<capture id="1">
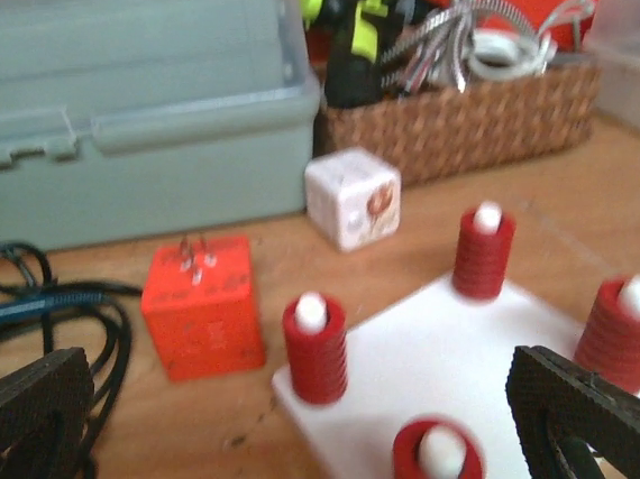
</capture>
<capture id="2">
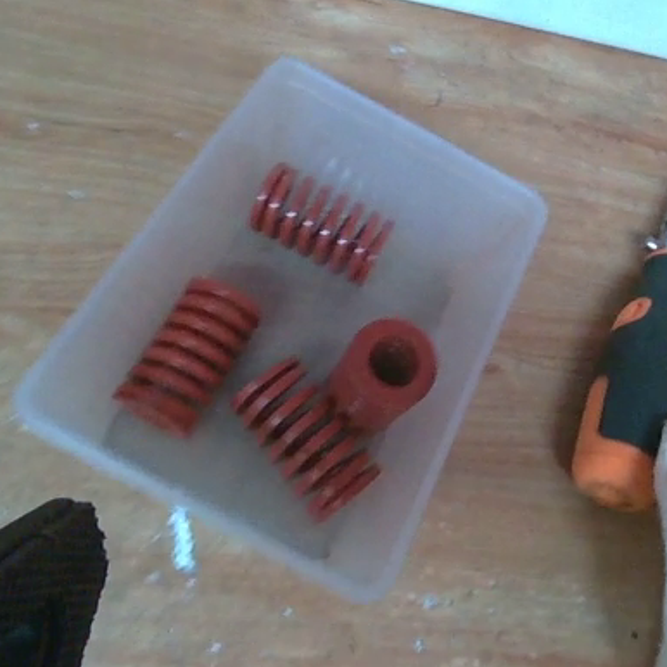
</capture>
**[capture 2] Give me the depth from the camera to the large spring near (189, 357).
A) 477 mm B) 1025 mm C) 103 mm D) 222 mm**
D

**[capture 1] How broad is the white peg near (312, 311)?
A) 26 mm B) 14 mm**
B

